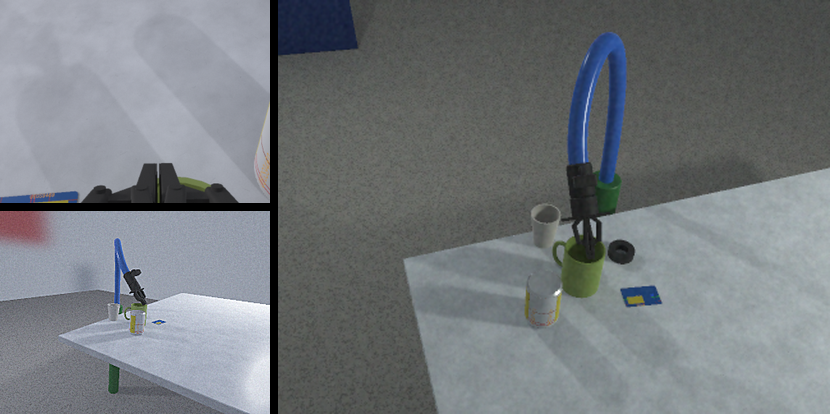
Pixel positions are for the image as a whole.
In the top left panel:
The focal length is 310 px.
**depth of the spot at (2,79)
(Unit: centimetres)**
39.2

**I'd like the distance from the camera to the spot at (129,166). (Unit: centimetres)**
29.7

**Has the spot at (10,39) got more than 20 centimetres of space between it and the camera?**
Yes

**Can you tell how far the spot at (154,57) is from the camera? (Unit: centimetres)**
36.7

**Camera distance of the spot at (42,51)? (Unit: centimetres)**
40.8

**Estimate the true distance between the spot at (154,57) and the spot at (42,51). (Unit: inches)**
5.8

